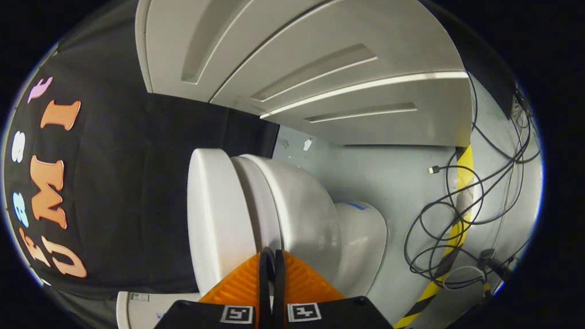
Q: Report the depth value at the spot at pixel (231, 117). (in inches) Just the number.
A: 29.5
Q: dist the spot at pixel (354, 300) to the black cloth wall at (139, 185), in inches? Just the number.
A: 30.6
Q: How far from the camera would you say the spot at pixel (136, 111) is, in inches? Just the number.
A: 19.6
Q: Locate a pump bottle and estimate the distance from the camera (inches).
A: Not in frame
